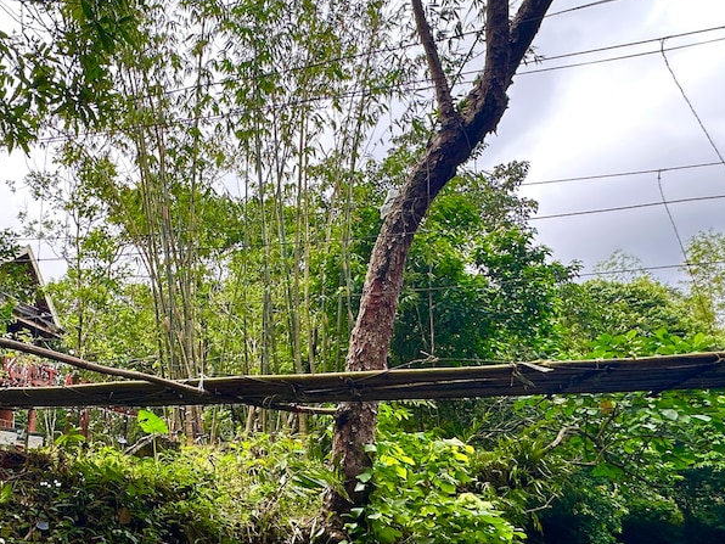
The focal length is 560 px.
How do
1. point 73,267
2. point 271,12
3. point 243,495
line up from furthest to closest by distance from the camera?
point 73,267 > point 271,12 > point 243,495

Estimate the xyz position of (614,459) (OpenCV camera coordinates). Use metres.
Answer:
(1.93, 1.54, 4.89)

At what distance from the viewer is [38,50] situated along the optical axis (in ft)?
10.8

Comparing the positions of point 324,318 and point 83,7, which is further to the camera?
point 324,318

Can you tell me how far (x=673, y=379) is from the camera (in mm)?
3131

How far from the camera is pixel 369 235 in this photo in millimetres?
9948

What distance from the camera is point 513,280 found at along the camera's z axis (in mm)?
10407

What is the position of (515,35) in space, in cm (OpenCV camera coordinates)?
(103, -170, 473)

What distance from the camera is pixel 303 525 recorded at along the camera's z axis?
3.70m

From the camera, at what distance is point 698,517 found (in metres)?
16.0

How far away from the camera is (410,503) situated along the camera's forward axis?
348 cm

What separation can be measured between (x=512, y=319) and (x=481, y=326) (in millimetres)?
571

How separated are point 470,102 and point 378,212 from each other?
533cm

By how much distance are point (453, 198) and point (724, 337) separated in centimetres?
1689

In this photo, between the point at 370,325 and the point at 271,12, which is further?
the point at 271,12

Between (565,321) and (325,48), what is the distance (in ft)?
32.0

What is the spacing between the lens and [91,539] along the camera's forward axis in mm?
2972

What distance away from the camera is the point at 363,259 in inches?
378

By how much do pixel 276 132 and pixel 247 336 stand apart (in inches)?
113

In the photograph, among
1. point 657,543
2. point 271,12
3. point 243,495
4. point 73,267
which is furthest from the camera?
point 657,543

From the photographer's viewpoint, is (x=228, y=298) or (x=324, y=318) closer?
(x=324, y=318)

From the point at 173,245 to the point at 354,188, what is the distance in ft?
8.32

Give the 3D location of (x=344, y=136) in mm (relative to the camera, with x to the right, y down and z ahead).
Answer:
(-300, -1490, 6664)
